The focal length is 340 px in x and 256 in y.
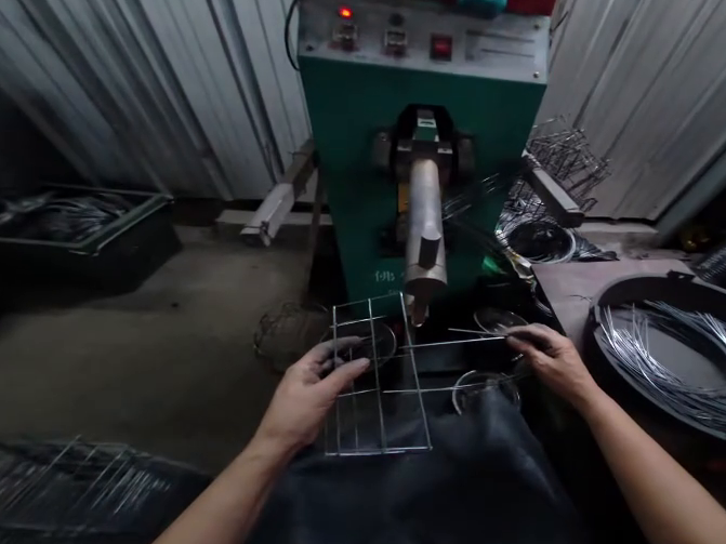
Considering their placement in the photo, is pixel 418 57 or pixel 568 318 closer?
pixel 418 57

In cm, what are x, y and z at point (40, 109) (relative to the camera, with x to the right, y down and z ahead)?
(-92.6, -65.6, 130.4)

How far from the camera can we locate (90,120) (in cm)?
128.2

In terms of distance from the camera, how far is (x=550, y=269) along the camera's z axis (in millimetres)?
749

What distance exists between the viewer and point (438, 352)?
1.006 meters

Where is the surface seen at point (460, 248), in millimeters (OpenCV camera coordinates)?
(243, -76, 832)

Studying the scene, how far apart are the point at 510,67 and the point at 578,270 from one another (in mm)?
590

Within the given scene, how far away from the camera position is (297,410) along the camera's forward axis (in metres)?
0.346

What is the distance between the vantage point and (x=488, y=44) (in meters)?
0.425

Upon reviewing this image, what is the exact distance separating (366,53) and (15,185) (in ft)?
7.331

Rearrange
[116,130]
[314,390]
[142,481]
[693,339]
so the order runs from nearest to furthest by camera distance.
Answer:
1. [314,390]
2. [693,339]
3. [142,481]
4. [116,130]

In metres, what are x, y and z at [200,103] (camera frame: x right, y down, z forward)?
(-0.463, -0.673, 1.159)

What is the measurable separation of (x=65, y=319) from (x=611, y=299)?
5.460 feet

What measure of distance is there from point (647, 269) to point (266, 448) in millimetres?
902

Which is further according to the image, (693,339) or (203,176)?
(203,176)

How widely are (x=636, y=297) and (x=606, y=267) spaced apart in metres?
0.154

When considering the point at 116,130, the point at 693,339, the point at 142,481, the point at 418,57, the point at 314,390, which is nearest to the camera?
the point at 314,390

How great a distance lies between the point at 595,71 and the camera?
0.833 metres

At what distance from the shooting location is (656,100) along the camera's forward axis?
0.884 meters

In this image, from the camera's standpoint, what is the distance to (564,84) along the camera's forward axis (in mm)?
876

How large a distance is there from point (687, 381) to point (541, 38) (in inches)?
30.45

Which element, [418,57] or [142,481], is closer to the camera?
[418,57]

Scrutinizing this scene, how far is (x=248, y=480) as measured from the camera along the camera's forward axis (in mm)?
324
